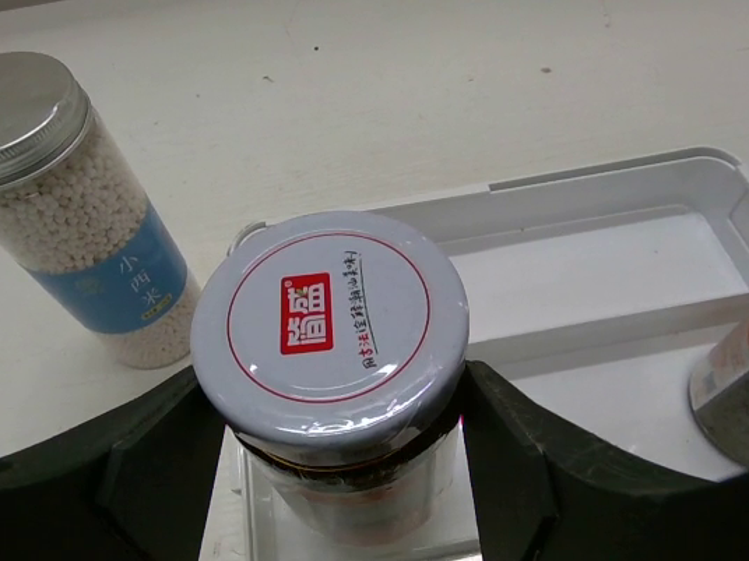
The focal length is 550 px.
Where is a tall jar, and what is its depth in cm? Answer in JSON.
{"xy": [21, 151], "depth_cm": 17.2}
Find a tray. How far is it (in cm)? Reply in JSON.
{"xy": [608, 272], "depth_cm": 29.8}
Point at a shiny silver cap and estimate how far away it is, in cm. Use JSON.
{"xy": [6, 112], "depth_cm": 17.8}
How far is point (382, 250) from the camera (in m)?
0.126
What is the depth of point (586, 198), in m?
0.300
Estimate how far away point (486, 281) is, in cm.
30.0
